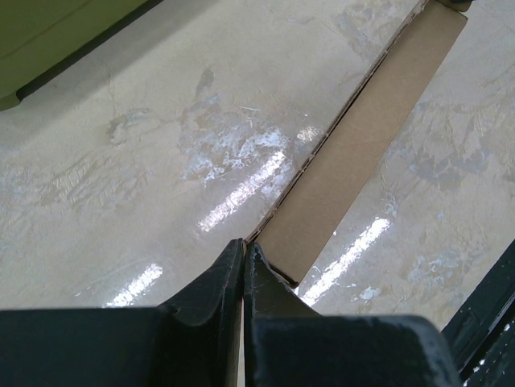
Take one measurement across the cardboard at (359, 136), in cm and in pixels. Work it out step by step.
True span ~ 2.9 cm
Edges: (339, 121), (382, 153)
Span in pixels = sqrt((382 - 339)**2 + (153 - 121)**2) = 54 px
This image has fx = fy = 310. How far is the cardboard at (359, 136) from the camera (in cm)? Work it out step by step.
Depth = focal length * true span / span in pixels = 310 * 2.9 / 54 = 16.6 cm
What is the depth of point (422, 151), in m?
0.321
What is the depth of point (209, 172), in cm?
29.4
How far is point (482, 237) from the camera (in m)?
0.309
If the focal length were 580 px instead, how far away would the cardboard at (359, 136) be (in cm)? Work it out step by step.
Depth = focal length * true span / span in pixels = 580 * 2.9 / 54 = 31.1 cm
